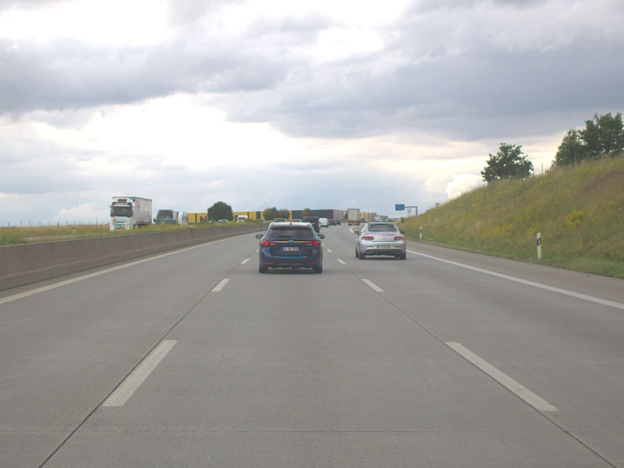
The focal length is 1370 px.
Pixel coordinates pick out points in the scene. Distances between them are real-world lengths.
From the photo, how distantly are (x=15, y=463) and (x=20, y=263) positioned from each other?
21.7 metres

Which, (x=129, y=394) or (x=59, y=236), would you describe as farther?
(x=59, y=236)

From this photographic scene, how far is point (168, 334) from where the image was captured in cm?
1771

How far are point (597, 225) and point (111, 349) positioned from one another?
51.8 meters

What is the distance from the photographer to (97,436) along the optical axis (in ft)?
30.9

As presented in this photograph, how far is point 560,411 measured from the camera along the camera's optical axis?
35.6 ft

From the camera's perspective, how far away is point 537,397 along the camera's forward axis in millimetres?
11622

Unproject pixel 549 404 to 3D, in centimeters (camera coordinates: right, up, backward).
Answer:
(194, -139, -1124)

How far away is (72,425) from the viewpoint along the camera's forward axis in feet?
32.9

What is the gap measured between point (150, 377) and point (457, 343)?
4855mm

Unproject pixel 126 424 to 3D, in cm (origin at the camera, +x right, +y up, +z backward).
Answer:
(-135, -138, -998)

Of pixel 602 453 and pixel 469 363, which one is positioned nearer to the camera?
pixel 602 453

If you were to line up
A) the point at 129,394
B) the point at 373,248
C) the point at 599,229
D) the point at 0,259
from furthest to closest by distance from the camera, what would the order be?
the point at 599,229 > the point at 373,248 > the point at 0,259 > the point at 129,394

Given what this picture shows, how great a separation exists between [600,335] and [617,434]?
27.9 ft

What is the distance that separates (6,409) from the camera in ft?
35.0

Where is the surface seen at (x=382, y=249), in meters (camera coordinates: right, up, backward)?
(2.59, -0.55, -50.19)

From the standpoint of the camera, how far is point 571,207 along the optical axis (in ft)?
257

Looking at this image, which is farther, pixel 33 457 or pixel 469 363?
pixel 469 363

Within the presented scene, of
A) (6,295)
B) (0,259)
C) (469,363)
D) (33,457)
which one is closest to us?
(33,457)

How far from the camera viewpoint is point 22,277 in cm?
2944

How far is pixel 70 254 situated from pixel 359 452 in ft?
92.1

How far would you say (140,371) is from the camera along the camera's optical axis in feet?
43.9

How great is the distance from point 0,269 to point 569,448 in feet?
66.2
